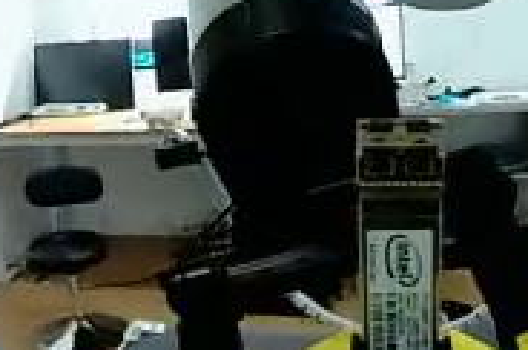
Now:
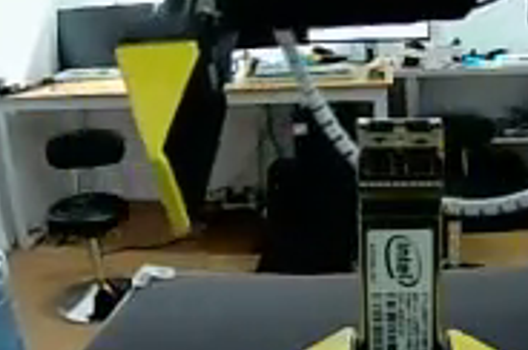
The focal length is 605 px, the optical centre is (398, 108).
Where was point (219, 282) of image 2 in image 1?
hidden
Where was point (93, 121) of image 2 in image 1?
[71, 159]
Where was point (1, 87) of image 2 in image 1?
out of view
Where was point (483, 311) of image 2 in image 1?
out of view
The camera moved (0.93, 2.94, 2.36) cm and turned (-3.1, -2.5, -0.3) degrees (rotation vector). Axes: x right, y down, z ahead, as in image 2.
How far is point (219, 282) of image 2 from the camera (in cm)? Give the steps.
Same point in image 1: hidden, so can't triangulate
Estimated depth ≈ 56.4 cm
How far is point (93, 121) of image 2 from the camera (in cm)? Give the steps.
Same point in image 1: (71, 159)
Lens distortion: too large to triangulate
Estimated depth ≈ 274.9 cm
